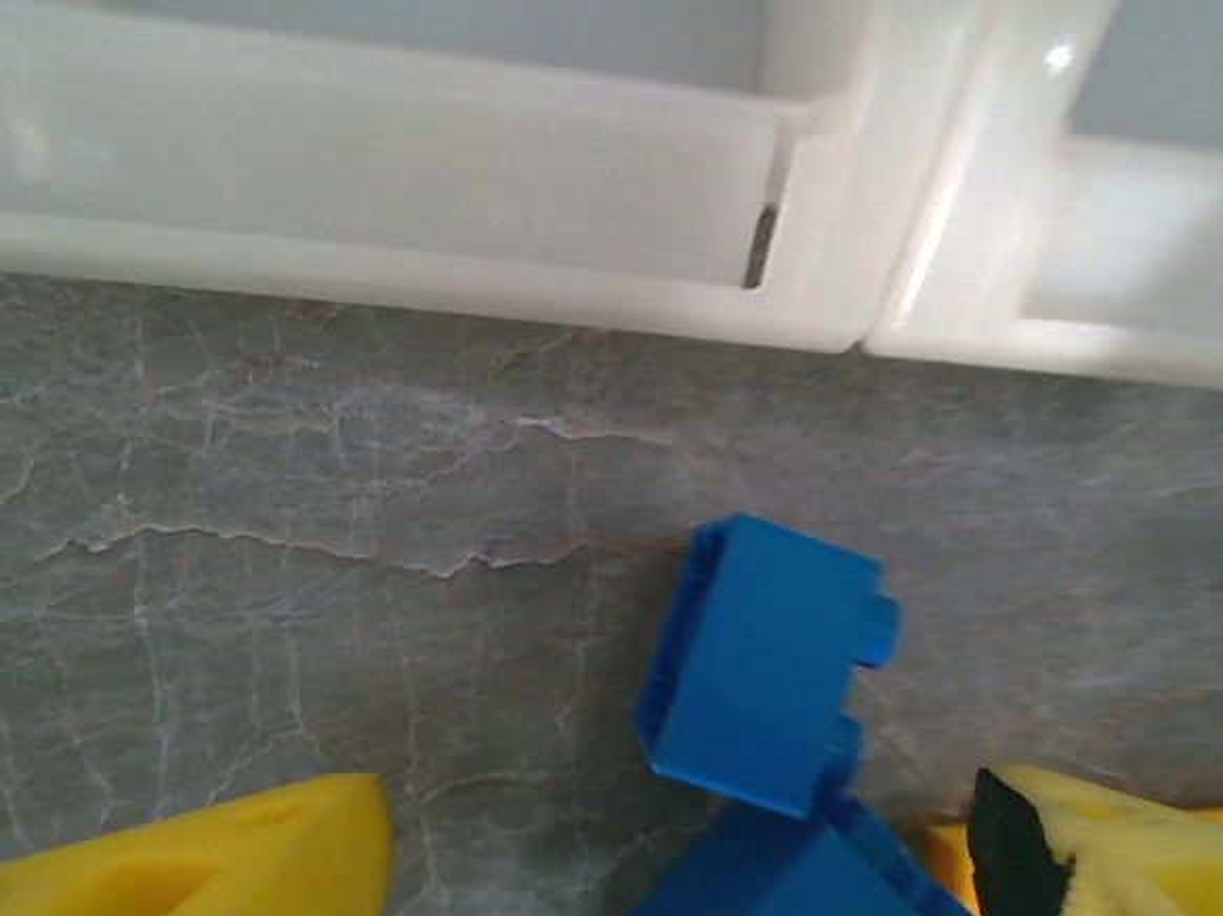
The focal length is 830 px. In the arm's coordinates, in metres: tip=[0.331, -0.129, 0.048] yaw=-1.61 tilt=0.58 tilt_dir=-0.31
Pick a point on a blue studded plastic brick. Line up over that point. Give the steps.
Blue studded plastic brick: at (778, 614)
Spot straight below the gripper: (638, 758)
Error right in the image ≈ 0.013 m
Error up in the image ≈ 0.022 m
Image right, in the arm's axes = (cos(yaw), sin(yaw)) = (cos(-1.61), sin(-1.61)) = (-0.039, -0.999)
Image up, in the arm's axes = (-sin(yaw), cos(yaw)) = (0.999, -0.039)
Move = error right × image right + error up × image up = 0.013 × (-0.039, -0.999) + 0.022 × (0.999, -0.039) = (0.021, -0.014) m
Target = tip + move = (0.331, -0.129) + (0.021, -0.014) = (0.352, -0.143) m
Length of the move = √(0.021² + (-0.014)²) = 0.025 m
Already lined up (within 0.02 m)? 0.025 ≥ 0.02, so no
